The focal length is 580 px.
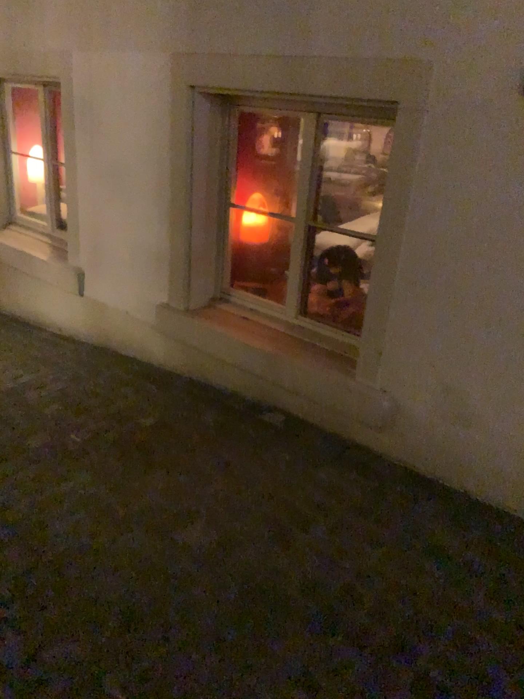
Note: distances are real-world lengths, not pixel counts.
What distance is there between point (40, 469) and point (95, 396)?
64 cm

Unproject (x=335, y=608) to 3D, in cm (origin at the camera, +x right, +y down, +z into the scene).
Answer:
(21, 75, 164)

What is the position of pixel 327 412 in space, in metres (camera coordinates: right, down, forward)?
(0.28, 0.30, 2.46)

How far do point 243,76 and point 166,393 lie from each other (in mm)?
1468

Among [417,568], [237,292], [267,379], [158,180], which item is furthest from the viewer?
[237,292]

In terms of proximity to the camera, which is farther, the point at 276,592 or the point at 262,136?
the point at 262,136

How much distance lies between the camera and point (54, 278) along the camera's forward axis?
3.72m

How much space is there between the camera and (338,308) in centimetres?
272

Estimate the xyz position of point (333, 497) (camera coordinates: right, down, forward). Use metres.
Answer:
(0.26, 0.56, 2.10)

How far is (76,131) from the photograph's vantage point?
3154 millimetres

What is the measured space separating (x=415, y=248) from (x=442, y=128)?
40cm

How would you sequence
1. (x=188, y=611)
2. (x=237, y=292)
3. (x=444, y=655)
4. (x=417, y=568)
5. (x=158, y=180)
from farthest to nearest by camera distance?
(x=237, y=292)
(x=158, y=180)
(x=417, y=568)
(x=188, y=611)
(x=444, y=655)

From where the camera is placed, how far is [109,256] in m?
3.26

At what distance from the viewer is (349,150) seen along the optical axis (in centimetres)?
238

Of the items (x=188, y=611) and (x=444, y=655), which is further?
(x=188, y=611)

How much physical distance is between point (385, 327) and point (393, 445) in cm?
48

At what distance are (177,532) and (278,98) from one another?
5.55 ft

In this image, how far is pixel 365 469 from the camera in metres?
2.27

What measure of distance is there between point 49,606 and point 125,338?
6.16 feet

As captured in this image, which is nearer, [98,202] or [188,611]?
[188,611]

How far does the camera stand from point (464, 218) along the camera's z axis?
1910 millimetres

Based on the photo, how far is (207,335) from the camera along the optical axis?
9.25ft

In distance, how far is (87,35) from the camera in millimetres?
2898
